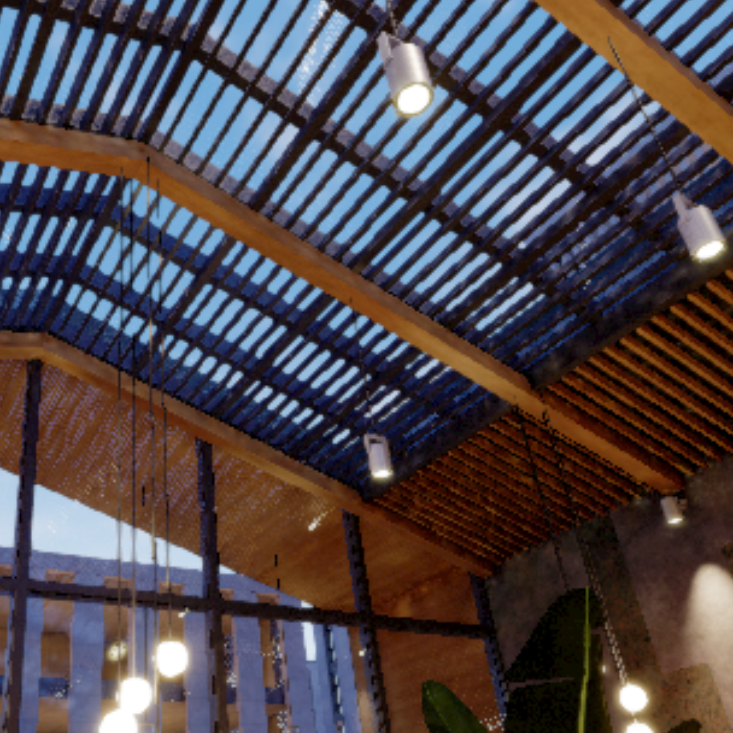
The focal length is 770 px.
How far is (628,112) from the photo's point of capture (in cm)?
591

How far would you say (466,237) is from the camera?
21.9 ft

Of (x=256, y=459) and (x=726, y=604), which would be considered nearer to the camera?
(x=726, y=604)

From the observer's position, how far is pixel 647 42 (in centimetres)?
539

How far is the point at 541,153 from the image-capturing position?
20.4ft

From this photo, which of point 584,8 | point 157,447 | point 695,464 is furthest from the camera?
point 157,447

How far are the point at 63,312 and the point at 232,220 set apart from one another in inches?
120

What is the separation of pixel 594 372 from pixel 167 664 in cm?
507

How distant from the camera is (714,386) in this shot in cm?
784

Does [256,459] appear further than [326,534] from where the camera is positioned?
No

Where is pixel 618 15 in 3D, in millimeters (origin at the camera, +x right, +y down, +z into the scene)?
(1479, -2104, 5313)

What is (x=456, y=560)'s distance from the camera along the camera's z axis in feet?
32.7

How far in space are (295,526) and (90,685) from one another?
16.1 m

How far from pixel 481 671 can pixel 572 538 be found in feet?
7.05

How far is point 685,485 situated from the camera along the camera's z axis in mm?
8510

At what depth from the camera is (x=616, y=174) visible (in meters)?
6.29

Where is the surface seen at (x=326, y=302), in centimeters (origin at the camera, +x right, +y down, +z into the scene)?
(-41, -56, 728)

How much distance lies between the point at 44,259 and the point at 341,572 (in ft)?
20.9

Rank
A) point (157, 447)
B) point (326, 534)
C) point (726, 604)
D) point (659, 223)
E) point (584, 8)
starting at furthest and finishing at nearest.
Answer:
point (326, 534), point (157, 447), point (726, 604), point (659, 223), point (584, 8)

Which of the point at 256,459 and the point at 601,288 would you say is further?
the point at 256,459

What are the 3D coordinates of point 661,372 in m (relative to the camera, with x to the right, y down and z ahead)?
(2.68, 0.11, 7.76)

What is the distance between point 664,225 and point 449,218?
5.58ft

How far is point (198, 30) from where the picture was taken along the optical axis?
5550 millimetres
